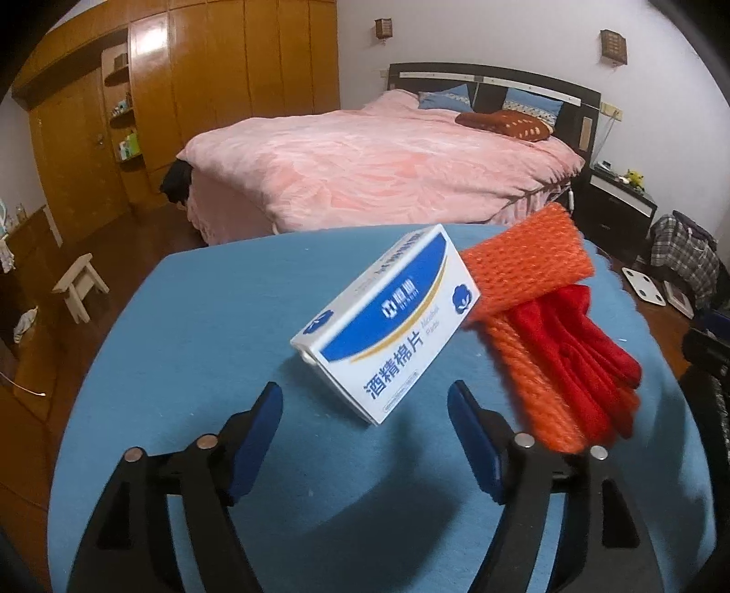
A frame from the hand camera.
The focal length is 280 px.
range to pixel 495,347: 0.18 meters.
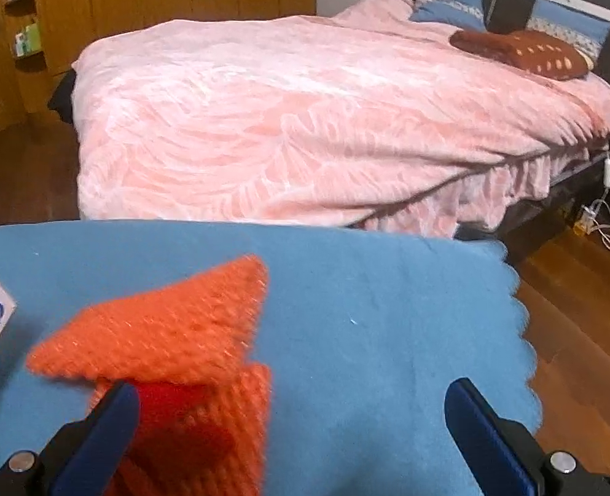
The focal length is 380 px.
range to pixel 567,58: 1.06 meters.
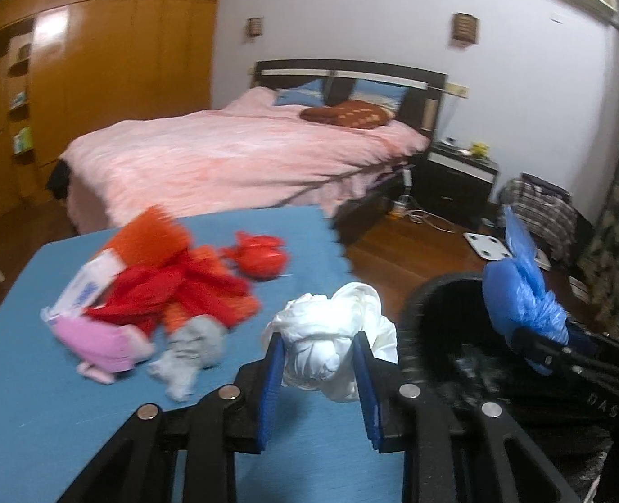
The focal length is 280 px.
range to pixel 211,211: 0.61 meters.
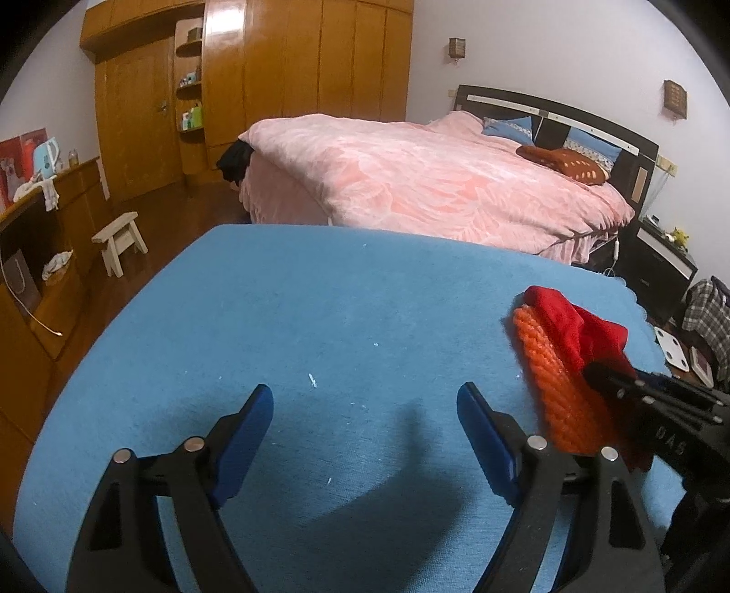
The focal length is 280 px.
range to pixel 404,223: 0.37 meters.
